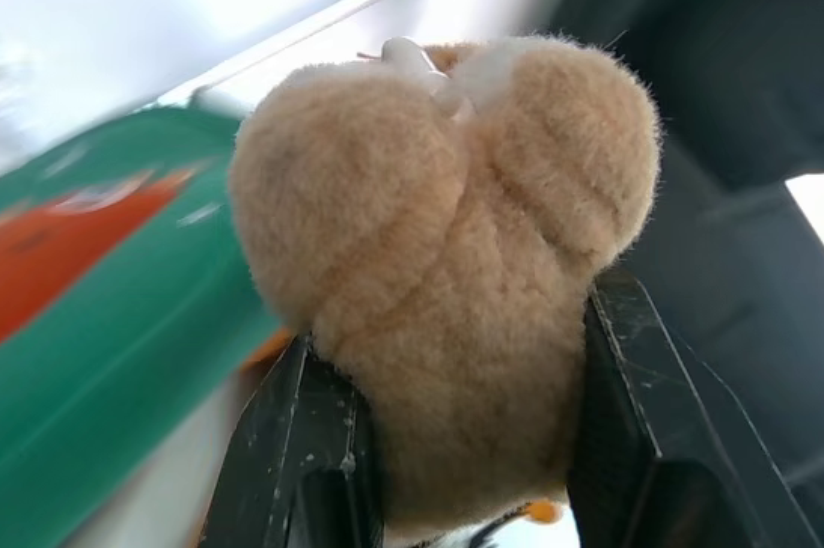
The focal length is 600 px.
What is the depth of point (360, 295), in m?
0.07
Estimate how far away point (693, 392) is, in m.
0.06
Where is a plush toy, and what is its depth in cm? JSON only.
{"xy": [443, 285], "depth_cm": 6.8}
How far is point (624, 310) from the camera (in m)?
0.07
